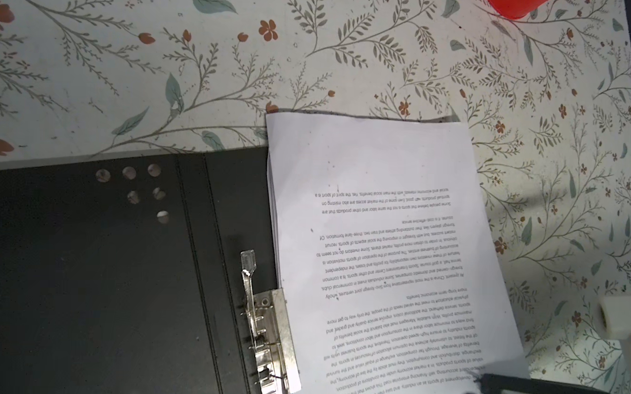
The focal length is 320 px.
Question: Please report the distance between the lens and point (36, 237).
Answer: about 0.177 meters

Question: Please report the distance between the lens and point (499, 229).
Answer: about 0.365 meters

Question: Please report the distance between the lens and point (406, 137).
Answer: about 0.304 meters

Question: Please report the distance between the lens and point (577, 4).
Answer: about 0.484 meters

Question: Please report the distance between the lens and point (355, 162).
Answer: about 0.277 meters

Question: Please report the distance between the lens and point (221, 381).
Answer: about 0.210 meters

